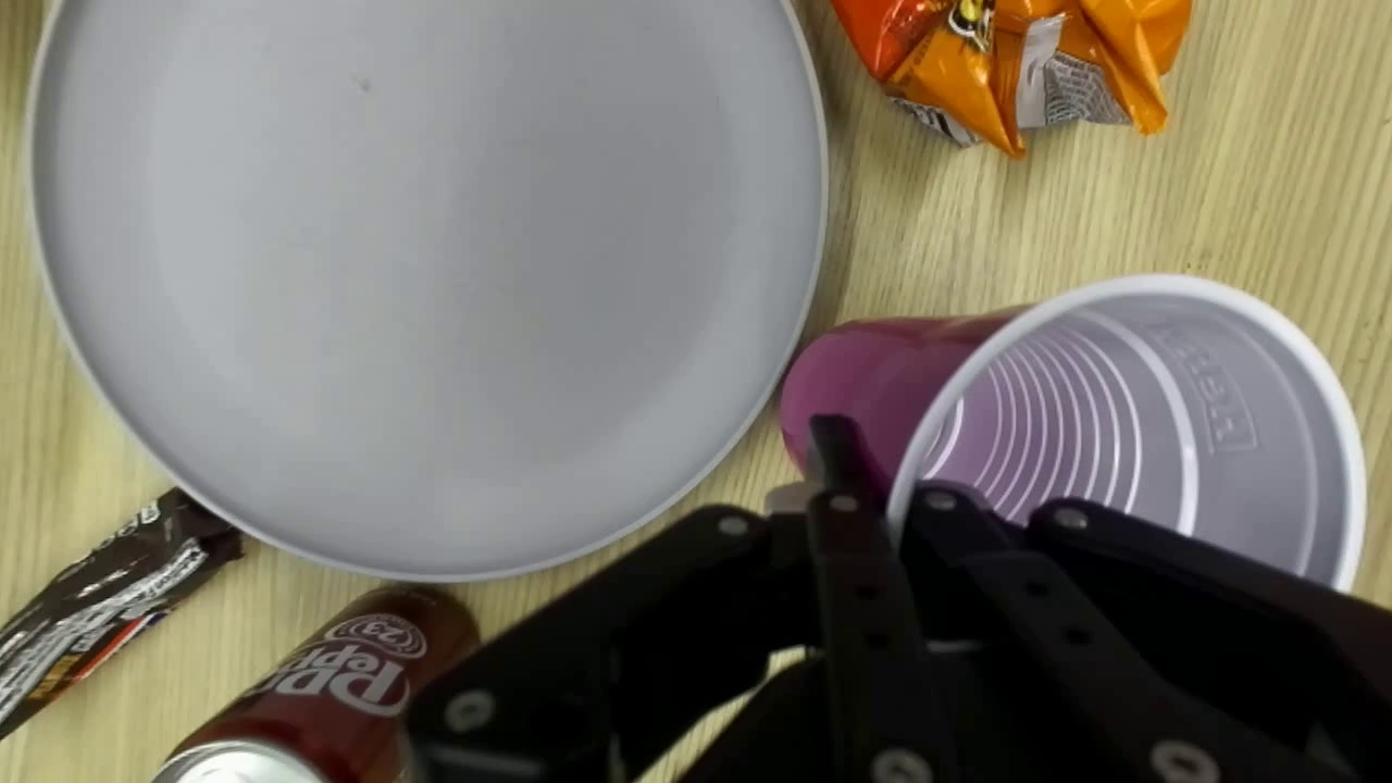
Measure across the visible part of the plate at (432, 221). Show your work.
Actual span ≈ 25.6 cm
Opposite edges: (50, 290), (811, 290)
Span in pixels = 811 - 50 = 761 px
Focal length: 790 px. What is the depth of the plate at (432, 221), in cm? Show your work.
Depth = focal length * actual span / span in pixels = 790 * 25.6 / 761 = 26.6 cm
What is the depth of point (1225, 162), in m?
0.27
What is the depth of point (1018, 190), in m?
0.27
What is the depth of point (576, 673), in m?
0.09
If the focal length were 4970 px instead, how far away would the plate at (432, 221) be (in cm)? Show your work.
Depth = focal length * actual span / span in pixels = 4970 * 25.6 / 761 = 167.2 cm
